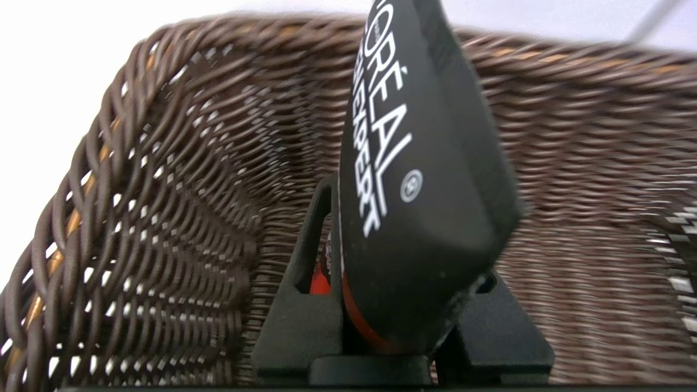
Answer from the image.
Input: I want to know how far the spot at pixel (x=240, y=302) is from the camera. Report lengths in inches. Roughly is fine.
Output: roughly 7 in
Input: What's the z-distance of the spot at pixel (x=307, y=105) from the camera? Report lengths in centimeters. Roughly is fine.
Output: roughly 17 cm
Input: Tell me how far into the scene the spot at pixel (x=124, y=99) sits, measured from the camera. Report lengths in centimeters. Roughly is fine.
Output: roughly 13 cm
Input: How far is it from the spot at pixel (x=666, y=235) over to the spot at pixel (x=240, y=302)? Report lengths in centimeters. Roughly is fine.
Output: roughly 26 cm
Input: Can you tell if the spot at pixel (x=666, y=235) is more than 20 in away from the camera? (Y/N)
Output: N
